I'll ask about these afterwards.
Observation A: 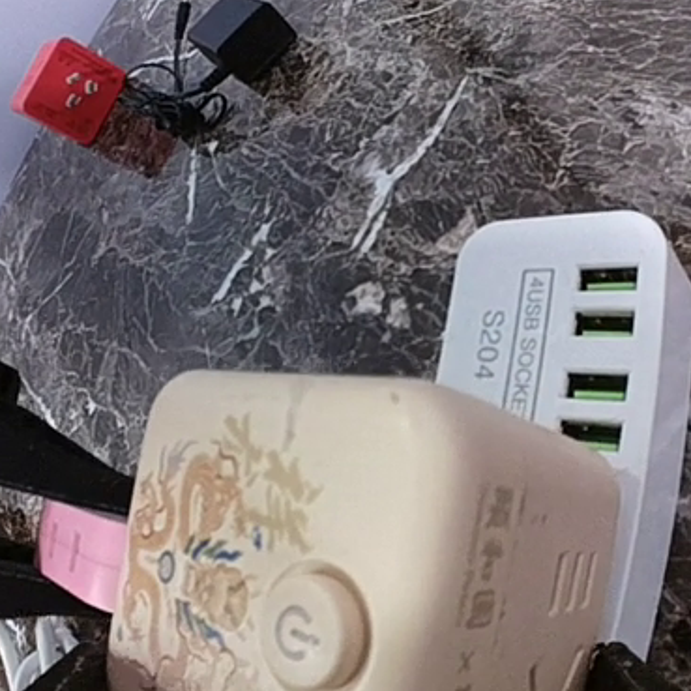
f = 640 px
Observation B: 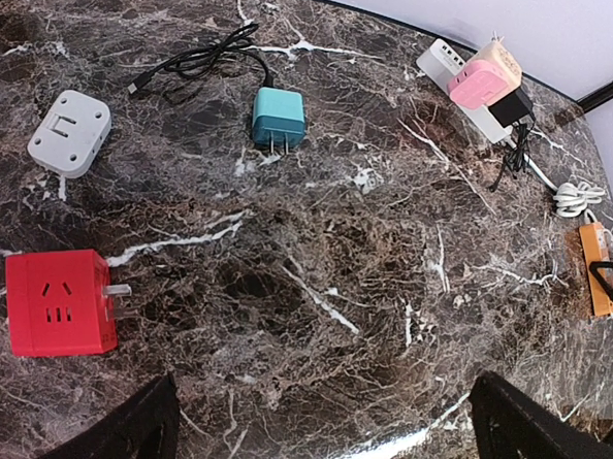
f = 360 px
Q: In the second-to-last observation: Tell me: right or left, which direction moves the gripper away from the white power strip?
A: left
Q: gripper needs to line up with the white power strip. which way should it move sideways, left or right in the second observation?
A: right
